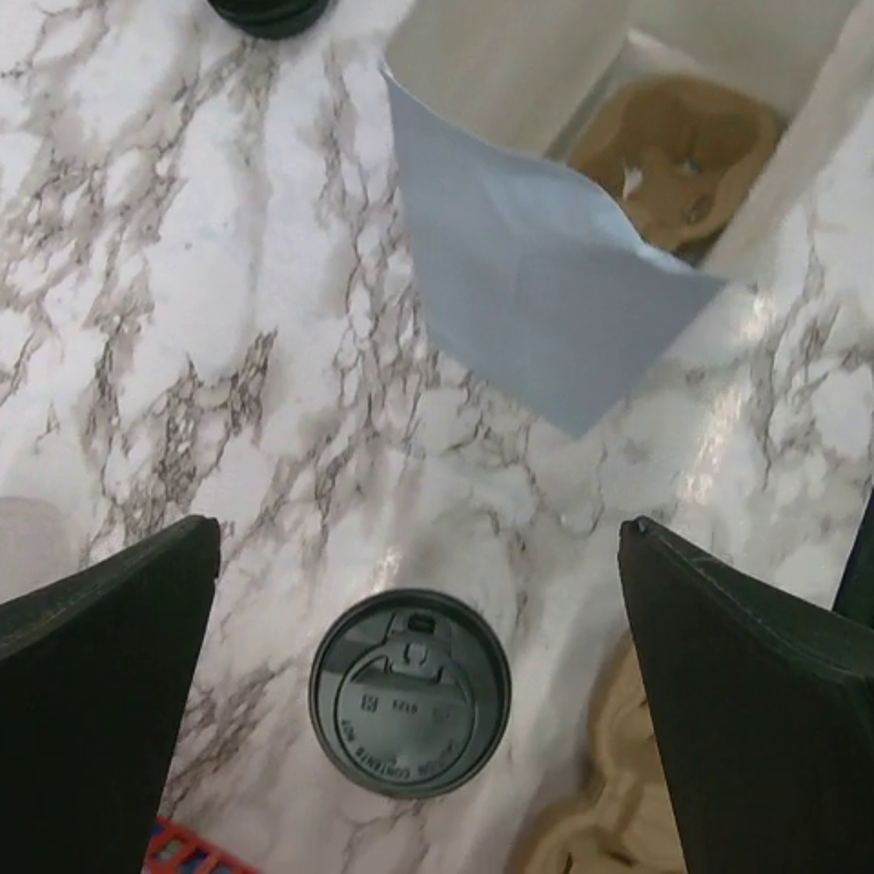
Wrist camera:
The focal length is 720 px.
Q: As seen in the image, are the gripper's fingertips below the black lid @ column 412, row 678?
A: No.
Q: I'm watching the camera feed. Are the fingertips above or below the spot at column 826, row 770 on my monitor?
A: Above.
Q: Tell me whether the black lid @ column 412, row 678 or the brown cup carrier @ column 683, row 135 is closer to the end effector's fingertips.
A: The black lid.
